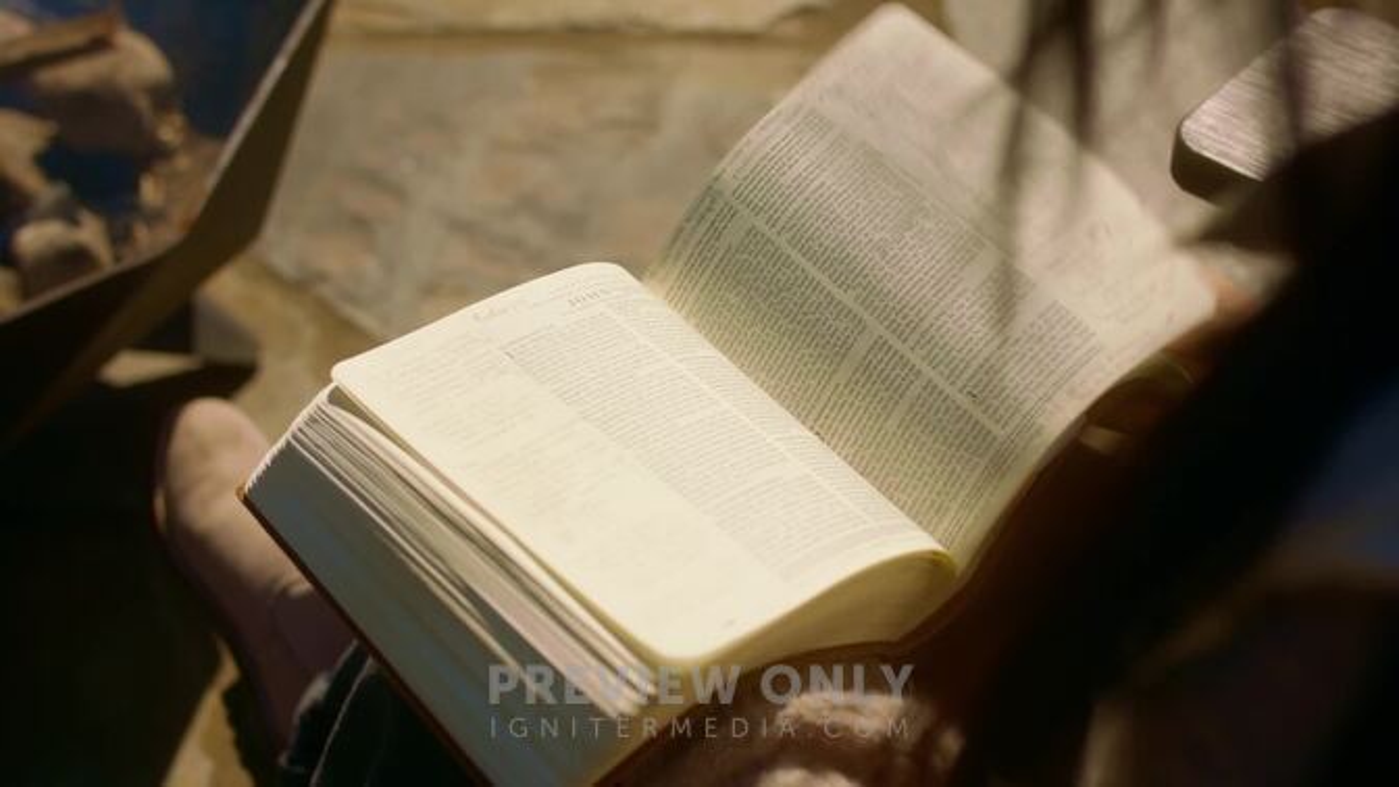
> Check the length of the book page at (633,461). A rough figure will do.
24 cm
